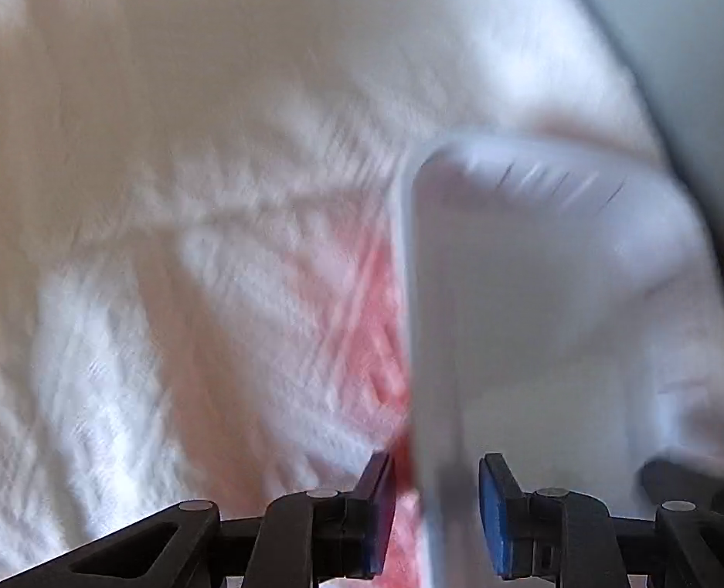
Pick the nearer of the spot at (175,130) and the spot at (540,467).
the spot at (540,467)
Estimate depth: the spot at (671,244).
approximately 18.0 cm
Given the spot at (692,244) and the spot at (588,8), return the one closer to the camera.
the spot at (692,244)
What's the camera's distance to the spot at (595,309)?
approximately 18.9 cm
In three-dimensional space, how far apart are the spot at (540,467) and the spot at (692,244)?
approximately 9.4 cm
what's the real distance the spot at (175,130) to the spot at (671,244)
approximately 17.8 cm
